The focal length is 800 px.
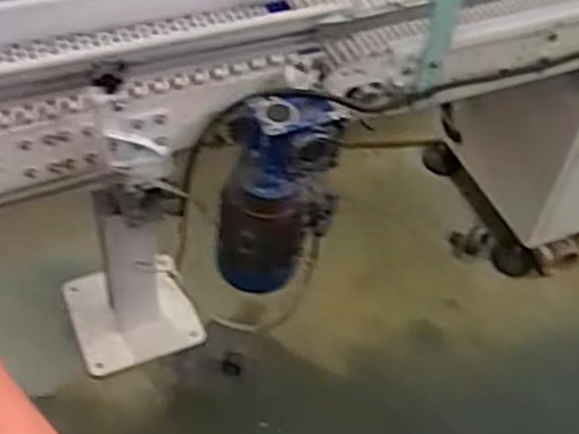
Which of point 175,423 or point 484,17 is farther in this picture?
point 175,423

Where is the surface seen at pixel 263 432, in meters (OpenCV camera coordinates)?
(-0.052, 0.426, 1.602)

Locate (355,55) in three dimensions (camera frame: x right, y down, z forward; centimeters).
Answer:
(9.5, -23.5, 115.7)

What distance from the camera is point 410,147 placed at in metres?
2.012

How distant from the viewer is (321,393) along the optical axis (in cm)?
169.0

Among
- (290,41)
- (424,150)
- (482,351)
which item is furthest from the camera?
(424,150)

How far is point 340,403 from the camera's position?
1679 mm

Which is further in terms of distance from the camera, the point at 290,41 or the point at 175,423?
the point at 175,423

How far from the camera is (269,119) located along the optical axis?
3.436 ft

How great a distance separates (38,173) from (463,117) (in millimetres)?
1127

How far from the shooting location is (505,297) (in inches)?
73.21

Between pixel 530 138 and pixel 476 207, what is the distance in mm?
238

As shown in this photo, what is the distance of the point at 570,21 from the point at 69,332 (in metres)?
1.121

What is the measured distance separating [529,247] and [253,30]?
100.0 centimetres

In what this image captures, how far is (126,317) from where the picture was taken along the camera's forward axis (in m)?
1.681

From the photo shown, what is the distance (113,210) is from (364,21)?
1.897 ft

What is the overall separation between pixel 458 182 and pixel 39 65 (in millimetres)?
1223

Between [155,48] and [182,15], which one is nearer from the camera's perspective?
[155,48]

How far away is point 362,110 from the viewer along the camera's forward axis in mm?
1184

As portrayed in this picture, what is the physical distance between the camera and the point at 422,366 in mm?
1759

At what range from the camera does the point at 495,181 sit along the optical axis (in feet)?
6.113

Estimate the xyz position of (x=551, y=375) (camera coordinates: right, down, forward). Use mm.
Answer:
(566, 343, 1758)

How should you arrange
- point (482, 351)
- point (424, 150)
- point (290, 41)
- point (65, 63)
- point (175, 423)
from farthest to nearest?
point (424, 150) > point (482, 351) > point (175, 423) > point (290, 41) > point (65, 63)
